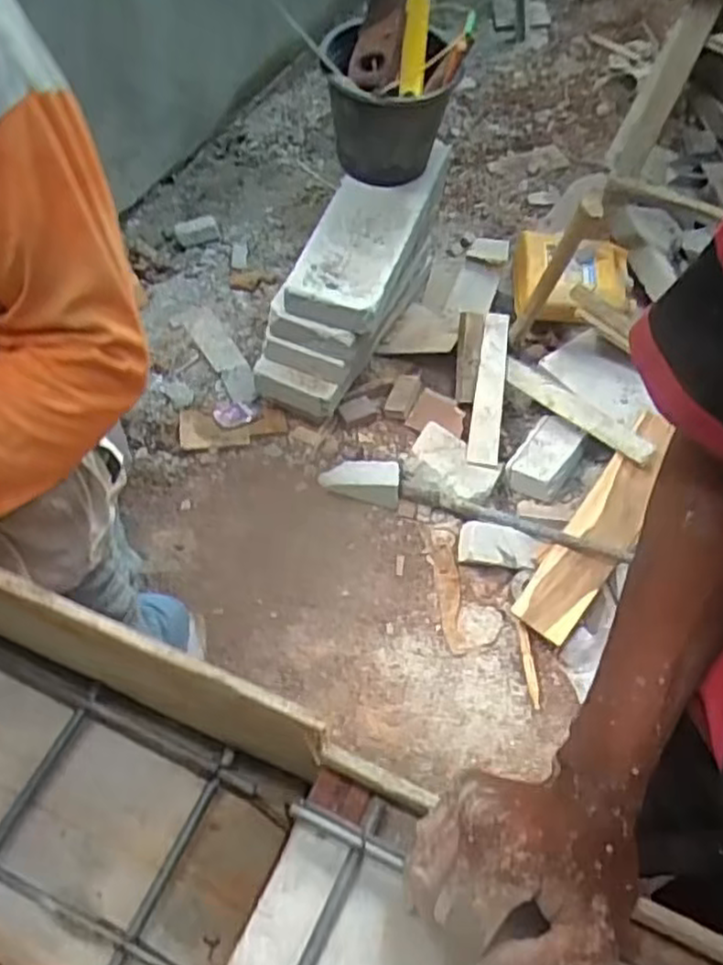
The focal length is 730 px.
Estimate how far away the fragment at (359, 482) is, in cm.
162.5
